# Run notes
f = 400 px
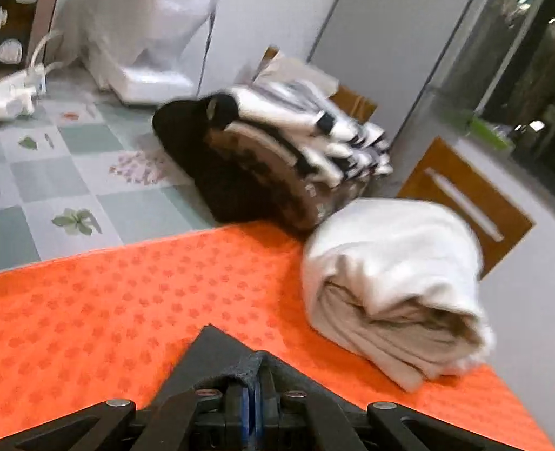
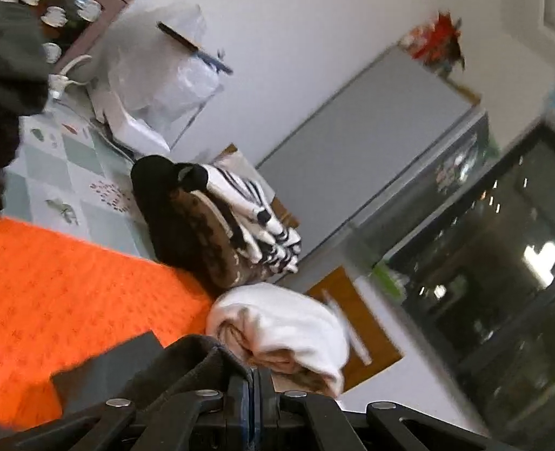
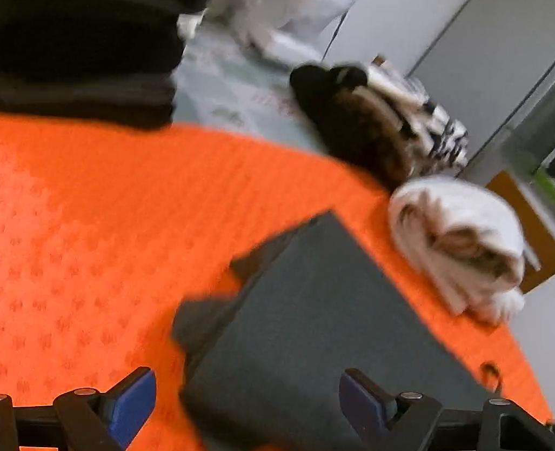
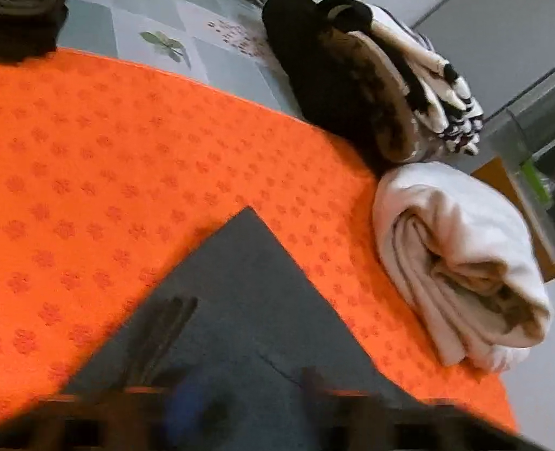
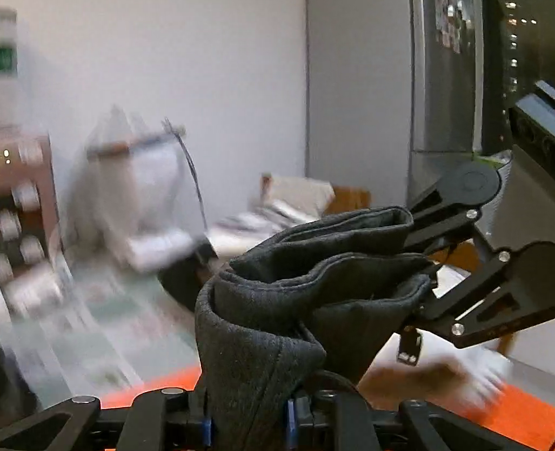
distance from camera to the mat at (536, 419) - 16.9 inches
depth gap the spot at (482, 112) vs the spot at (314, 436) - 62.7 inches
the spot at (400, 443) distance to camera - 3.1 inches
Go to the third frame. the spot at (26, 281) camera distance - 9.6 inches
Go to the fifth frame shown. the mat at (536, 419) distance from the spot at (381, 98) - 47.0 inches
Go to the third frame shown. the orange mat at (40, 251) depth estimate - 10.5 inches
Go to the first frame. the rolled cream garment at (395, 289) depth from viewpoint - 14.8 inches
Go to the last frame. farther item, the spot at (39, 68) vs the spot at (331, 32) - the spot at (331, 32)
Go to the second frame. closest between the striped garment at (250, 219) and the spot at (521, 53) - the striped garment at (250, 219)
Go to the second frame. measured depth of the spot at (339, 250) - 64.4 inches
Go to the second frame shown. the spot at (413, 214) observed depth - 72.4 inches
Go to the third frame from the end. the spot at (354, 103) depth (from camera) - 26.5 inches
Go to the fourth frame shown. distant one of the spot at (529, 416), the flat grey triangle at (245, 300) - the spot at (529, 416)
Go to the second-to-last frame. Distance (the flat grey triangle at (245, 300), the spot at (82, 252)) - 3.8 inches
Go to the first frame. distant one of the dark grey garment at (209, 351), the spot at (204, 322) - the spot at (204, 322)
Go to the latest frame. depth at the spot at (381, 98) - 54.6 inches
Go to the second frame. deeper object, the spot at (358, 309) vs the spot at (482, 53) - the spot at (482, 53)
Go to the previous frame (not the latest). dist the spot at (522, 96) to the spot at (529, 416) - 54.2 inches
